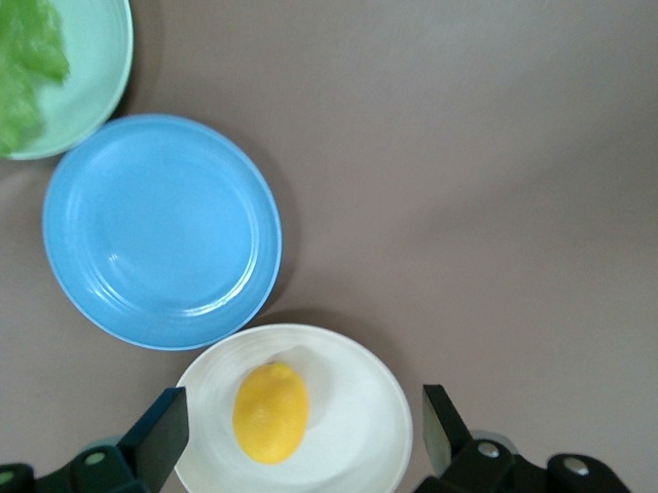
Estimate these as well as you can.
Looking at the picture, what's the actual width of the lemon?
The lemon is approximately 2.4 in in width.
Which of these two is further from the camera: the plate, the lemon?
Seen from the camera, of the plate and the lemon the further one is the plate.
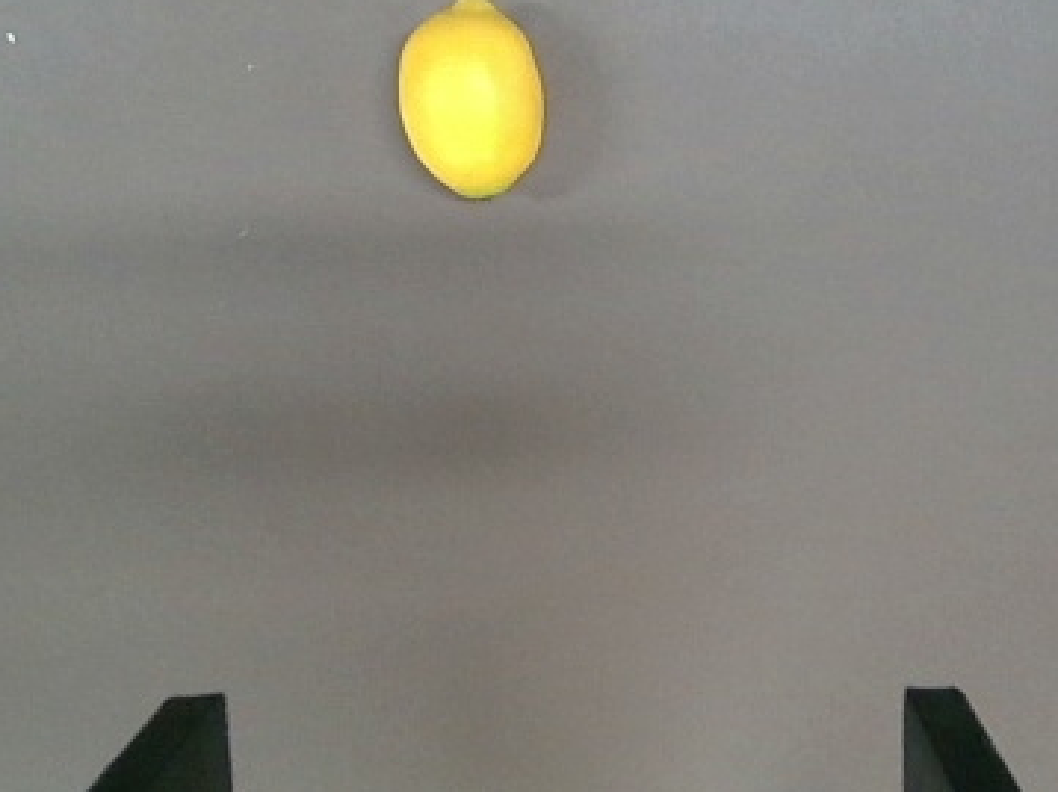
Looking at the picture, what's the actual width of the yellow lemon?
The yellow lemon is approximately 2.6 in in width.
